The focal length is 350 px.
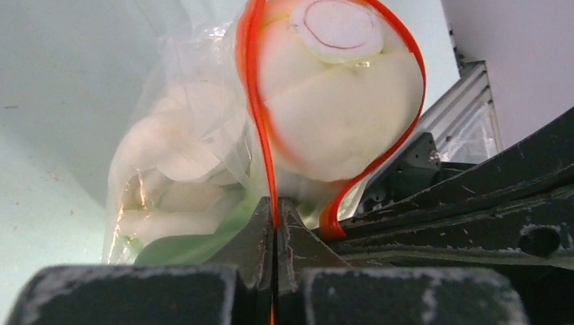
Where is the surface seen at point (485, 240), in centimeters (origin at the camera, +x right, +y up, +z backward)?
(5.8, -2.3, -10.2)

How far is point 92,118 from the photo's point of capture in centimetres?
26.7

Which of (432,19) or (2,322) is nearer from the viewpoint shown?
(2,322)

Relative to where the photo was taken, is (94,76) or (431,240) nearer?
(431,240)

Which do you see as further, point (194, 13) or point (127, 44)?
point (194, 13)

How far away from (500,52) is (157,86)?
573 millimetres

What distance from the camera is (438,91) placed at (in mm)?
548

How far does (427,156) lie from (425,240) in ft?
1.423

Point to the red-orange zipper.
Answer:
(251, 87)

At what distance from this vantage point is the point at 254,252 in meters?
0.086

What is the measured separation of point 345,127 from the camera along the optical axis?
4.38 inches

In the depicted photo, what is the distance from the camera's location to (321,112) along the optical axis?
0.110m

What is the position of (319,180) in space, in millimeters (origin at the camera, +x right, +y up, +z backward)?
(11, -6, -122)

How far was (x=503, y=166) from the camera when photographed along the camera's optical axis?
112 millimetres

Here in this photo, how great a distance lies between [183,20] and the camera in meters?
0.303

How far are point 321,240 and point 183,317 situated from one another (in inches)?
4.25

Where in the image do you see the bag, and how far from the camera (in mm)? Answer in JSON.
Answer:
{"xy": [178, 62], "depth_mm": 300}

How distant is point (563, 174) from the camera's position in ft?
0.317

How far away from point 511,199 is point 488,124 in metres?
0.626
